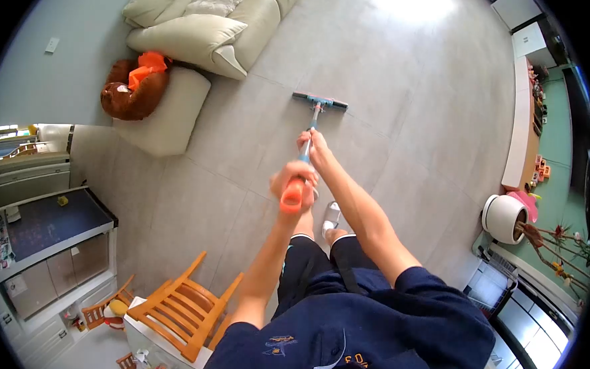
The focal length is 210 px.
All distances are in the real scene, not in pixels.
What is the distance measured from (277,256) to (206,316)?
1059mm

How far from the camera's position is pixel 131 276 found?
170.6 cm

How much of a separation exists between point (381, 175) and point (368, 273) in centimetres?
105.1

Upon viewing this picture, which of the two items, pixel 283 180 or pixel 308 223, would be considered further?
pixel 308 223

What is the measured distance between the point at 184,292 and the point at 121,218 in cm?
135.3

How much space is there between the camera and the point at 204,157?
147.0 centimetres

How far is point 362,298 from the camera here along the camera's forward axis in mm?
297

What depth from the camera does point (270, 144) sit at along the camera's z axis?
1411mm

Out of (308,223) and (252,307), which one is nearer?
(252,307)

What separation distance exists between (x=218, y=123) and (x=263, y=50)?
0.693m

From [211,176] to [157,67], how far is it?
90.4 centimetres

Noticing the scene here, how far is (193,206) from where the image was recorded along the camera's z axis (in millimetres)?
1547

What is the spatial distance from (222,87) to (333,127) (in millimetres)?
872

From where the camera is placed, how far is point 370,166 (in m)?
1.418

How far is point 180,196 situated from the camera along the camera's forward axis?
61.31 inches

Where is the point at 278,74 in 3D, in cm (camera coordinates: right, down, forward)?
(-11.3, -80.8, 135.7)

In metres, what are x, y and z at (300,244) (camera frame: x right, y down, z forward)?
(0.024, 0.236, 0.796)

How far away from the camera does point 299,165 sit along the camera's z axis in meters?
0.343

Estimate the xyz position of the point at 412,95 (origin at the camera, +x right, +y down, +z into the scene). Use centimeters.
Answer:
(90.8, -69.6, 129.9)

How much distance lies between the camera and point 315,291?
0.489 metres
